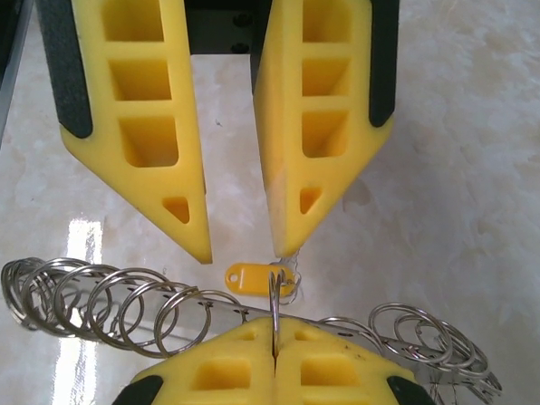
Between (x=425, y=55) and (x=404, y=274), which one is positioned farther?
(x=425, y=55)

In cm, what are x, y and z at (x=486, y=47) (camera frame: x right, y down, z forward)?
(24.3, -17.5, 39.4)

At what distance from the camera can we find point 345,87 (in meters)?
0.08

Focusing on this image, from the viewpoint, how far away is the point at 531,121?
0.34 m

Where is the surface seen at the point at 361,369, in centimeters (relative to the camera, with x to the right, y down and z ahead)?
(1.7, 3.1, 6.6)

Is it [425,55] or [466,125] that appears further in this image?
[425,55]

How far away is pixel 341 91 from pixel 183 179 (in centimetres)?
4.1

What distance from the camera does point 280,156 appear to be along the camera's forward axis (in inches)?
3.20

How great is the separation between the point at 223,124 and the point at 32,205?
0.16 metres

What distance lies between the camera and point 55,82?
6.7cm

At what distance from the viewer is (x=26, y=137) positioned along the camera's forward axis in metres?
0.29

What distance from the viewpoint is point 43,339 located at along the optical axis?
22.4cm

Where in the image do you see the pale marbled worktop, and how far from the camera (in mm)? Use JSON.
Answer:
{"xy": [493, 163], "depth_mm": 317}

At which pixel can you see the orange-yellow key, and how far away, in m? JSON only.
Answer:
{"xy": [255, 276], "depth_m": 0.245}

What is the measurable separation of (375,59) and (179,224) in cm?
5.5

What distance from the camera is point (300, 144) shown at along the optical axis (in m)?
0.08

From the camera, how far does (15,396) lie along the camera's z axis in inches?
8.21

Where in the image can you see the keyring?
[121, 299]

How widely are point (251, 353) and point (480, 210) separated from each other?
0.28 meters

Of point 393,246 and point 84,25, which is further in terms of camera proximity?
point 393,246
